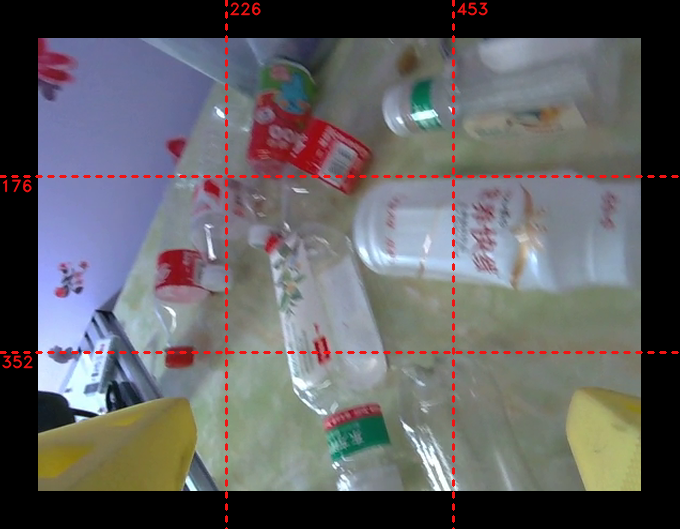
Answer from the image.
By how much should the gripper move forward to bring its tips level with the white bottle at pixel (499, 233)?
5 inches
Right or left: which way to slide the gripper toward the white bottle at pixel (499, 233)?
right
